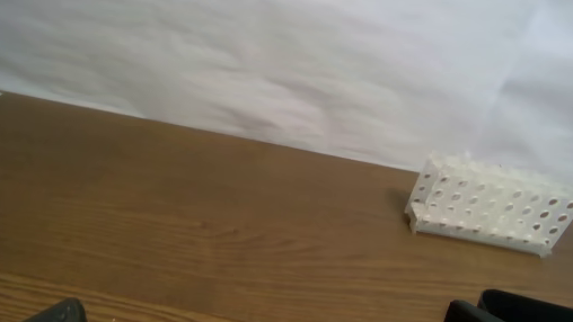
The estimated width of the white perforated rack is 0.099 m.
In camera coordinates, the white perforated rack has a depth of 0.453 m.
